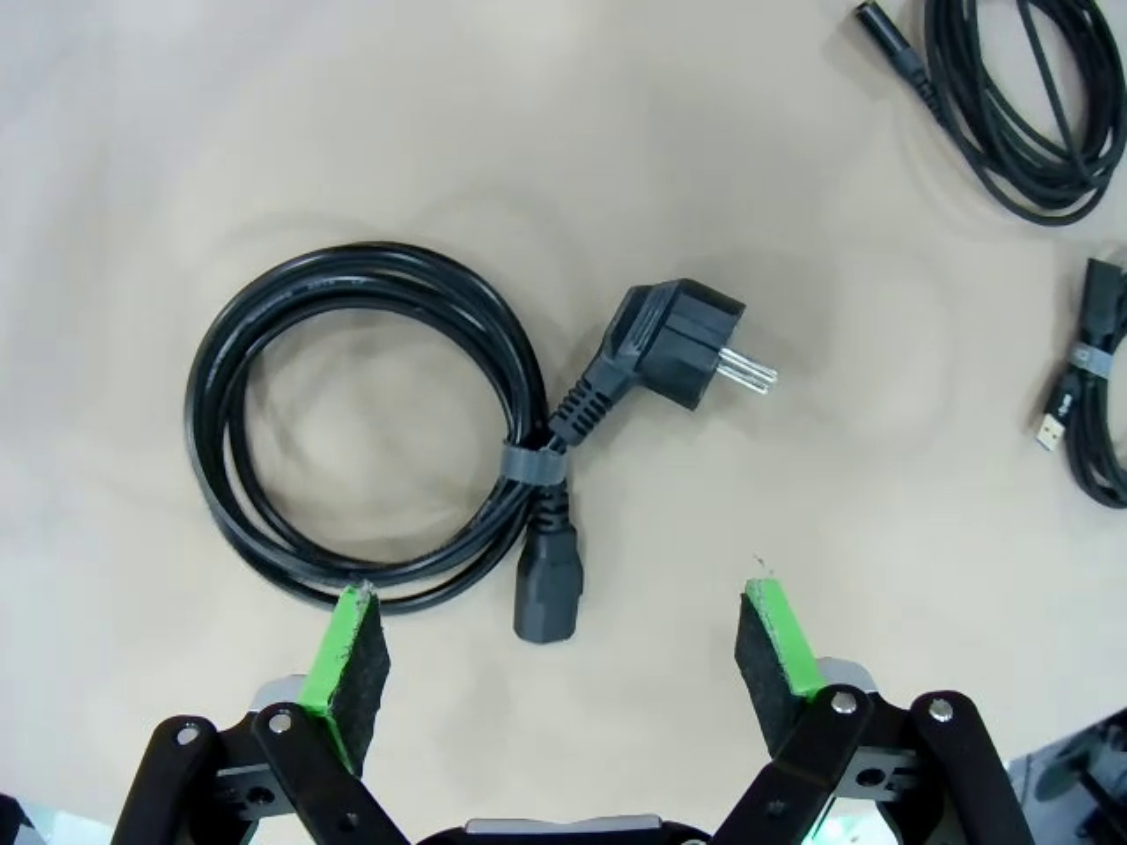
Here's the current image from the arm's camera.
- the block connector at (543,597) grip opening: 2 cm.
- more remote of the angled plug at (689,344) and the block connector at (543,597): The block connector.
